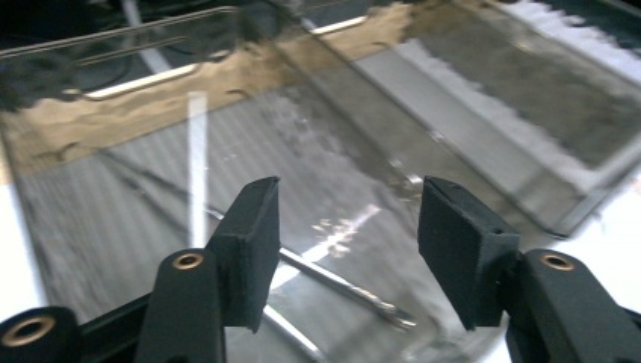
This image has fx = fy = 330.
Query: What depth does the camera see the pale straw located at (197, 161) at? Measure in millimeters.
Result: 245 mm from the camera.
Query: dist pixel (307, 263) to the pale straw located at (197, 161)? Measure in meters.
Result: roughly 0.114 m
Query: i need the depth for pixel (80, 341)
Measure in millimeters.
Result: Its depth is about 58 mm.
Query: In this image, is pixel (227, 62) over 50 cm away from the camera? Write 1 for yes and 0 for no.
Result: 0
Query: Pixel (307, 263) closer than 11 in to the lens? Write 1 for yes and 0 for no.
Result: 1
